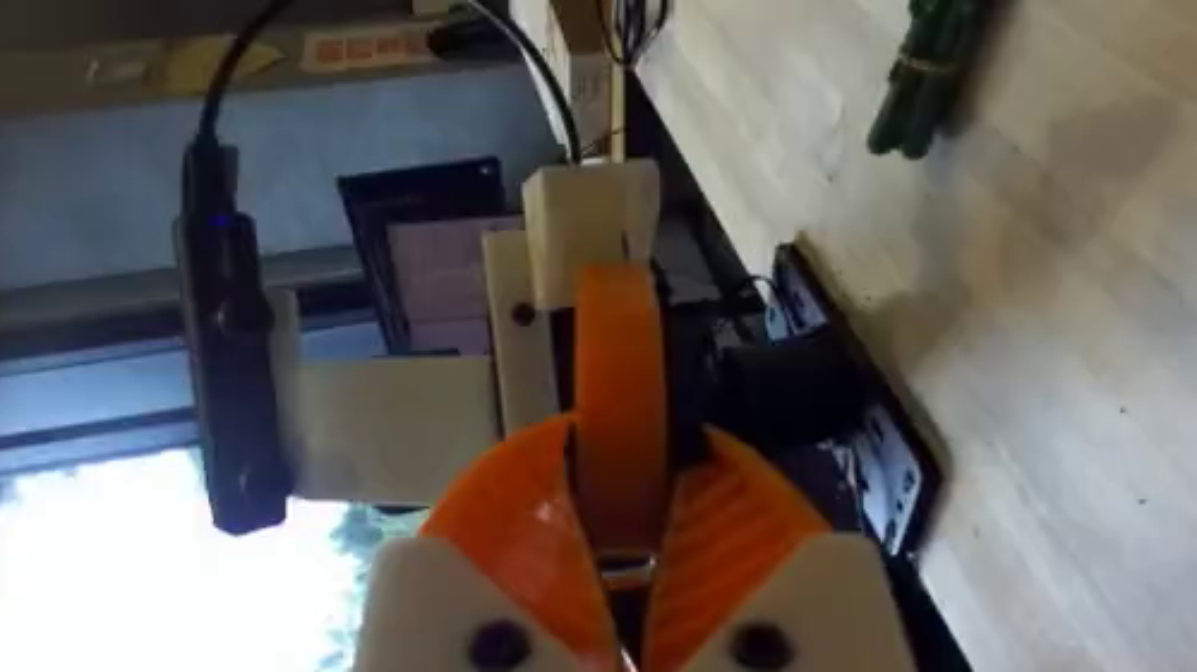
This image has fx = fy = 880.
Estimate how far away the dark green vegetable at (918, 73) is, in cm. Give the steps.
Physical size ~ 3.0 cm
Endpoints: (892, 65), (963, 87)
Apparent size = sqrt((963 - 892)**2 + (87 - 65)**2) = 74 px
Depth = focal length * physical size / apparent size = 880 * 3.0 / 74 = 35.7 cm
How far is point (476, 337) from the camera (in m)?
1.29
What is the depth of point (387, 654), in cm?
13.1
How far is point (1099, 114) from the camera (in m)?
0.28
